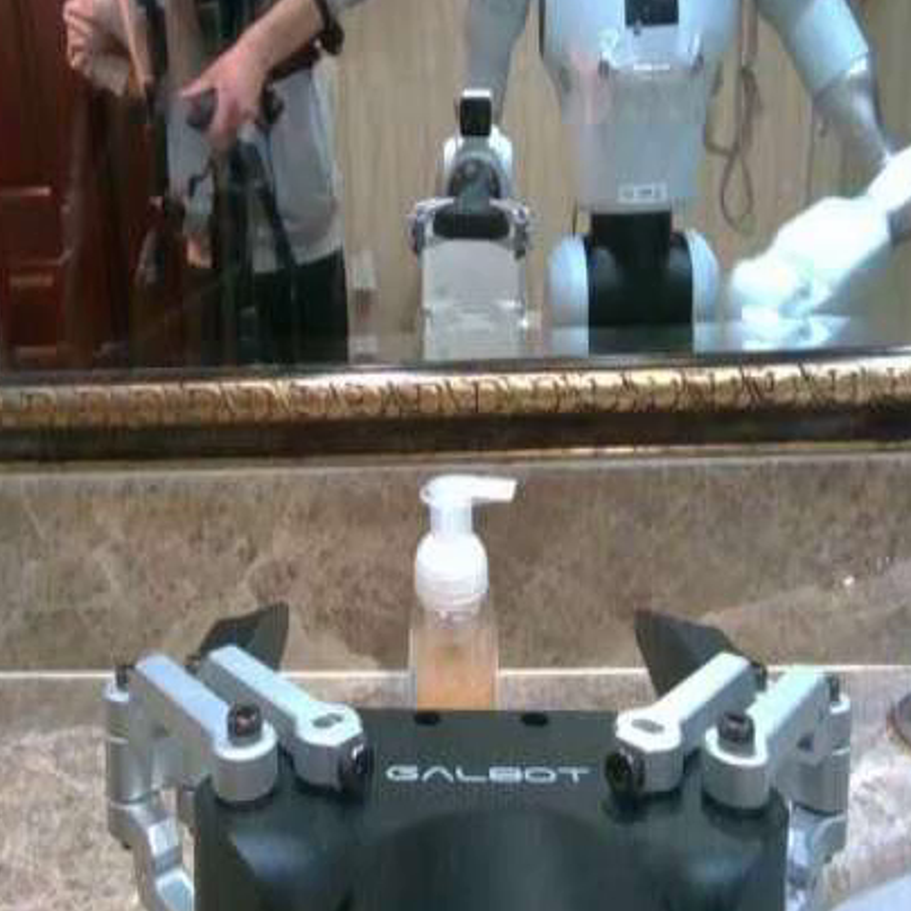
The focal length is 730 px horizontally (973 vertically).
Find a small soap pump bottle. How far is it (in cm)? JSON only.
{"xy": [454, 623], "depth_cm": 39.1}
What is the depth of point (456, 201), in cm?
80.5
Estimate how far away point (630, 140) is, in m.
0.995
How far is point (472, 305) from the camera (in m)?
0.793
